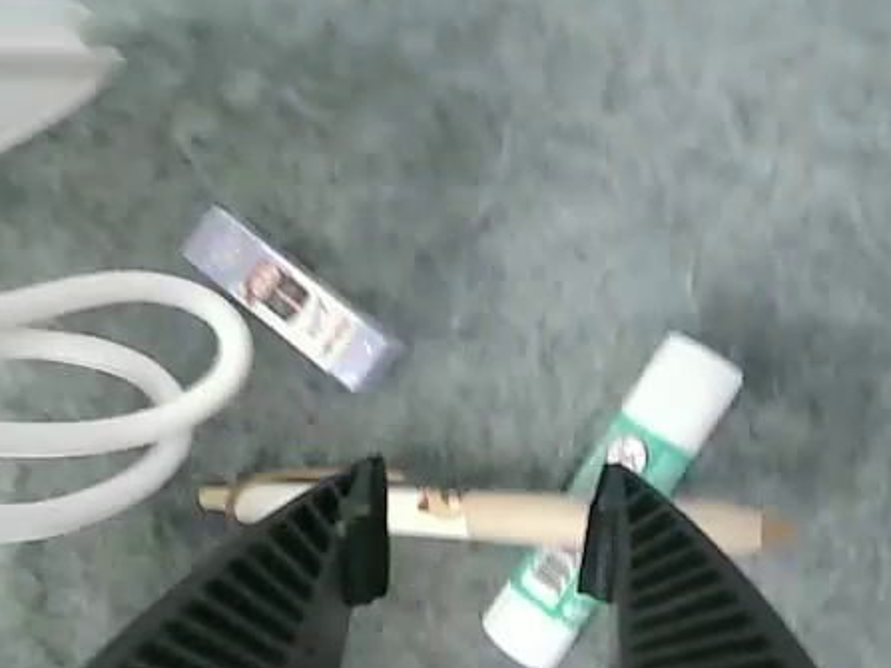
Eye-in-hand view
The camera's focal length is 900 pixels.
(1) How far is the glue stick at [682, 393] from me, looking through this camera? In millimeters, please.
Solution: 199 millimeters
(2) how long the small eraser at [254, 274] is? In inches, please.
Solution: 2.5 inches
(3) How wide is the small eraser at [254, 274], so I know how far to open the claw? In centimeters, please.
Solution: 1.7 centimeters
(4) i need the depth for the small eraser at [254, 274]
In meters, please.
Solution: 0.228 meters
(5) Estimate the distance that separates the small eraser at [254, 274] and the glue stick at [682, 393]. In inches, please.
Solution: 4.3 inches
